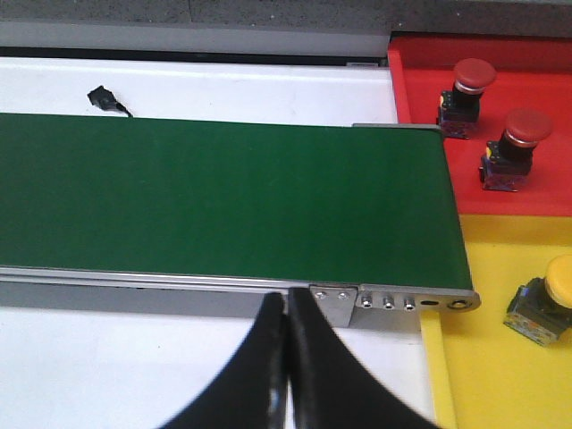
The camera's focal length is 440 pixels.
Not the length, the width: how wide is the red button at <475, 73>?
roughly 36 millimeters
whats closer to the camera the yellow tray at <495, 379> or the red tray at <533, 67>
It looks like the yellow tray is nearer.
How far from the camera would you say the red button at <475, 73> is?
410 millimeters from the camera.
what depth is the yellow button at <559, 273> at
About 290 millimeters.
